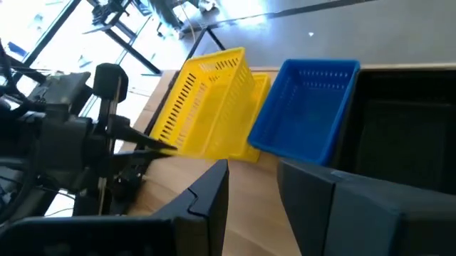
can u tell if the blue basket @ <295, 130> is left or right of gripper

right

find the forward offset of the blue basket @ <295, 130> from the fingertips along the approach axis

270 mm

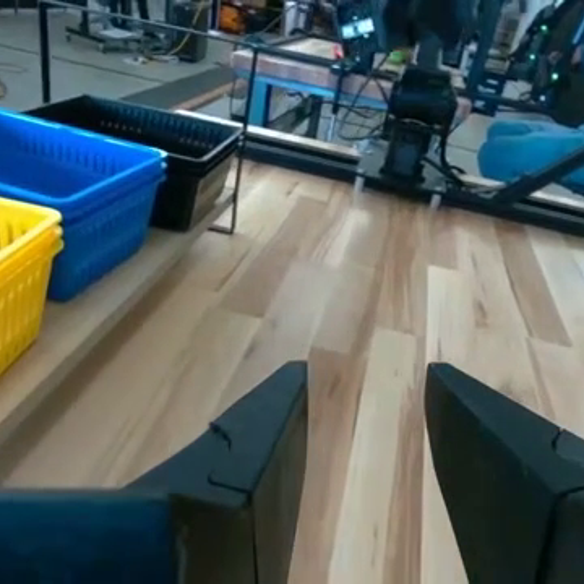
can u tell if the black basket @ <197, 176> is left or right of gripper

left

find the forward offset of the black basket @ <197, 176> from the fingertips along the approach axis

305 mm

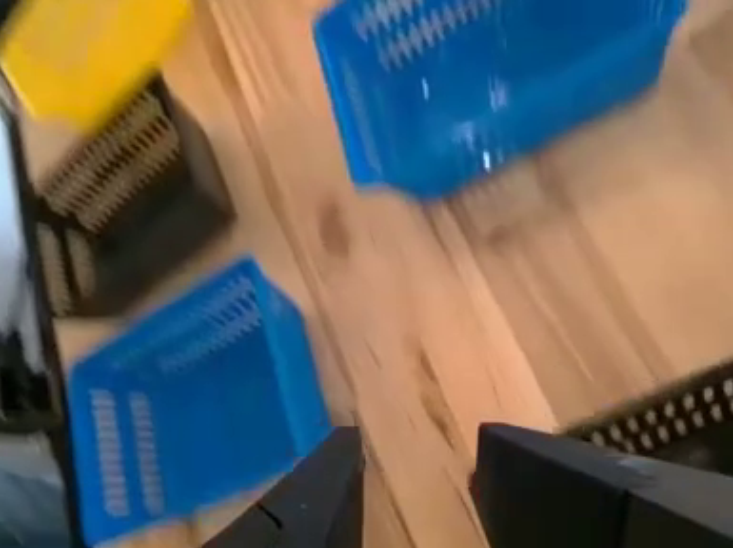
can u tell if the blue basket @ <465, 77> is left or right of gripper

right

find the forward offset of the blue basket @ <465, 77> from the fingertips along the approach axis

273 mm

